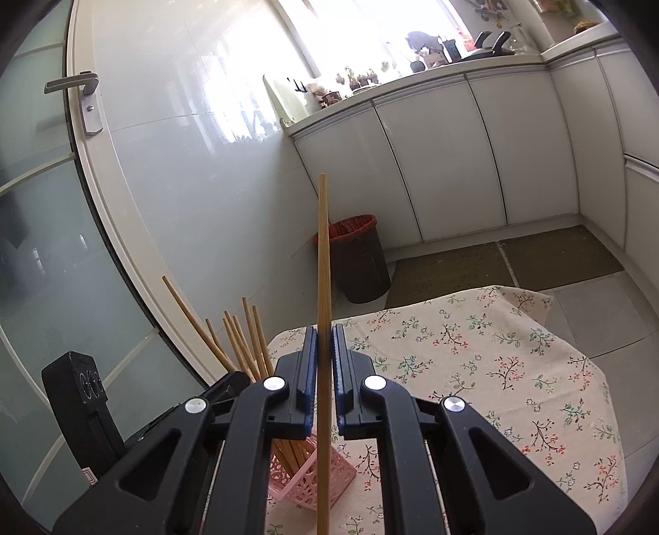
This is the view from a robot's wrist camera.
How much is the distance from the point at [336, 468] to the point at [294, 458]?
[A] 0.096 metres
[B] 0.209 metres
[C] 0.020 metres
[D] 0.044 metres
D
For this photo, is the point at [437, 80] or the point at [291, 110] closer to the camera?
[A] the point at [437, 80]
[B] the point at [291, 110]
A
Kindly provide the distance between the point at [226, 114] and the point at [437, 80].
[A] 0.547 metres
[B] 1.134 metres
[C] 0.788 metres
C
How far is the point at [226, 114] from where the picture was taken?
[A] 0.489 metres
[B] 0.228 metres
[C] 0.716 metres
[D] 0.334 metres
C
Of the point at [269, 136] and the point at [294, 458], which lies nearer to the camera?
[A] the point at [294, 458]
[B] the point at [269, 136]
A
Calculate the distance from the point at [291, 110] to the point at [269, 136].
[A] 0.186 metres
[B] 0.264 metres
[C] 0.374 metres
B
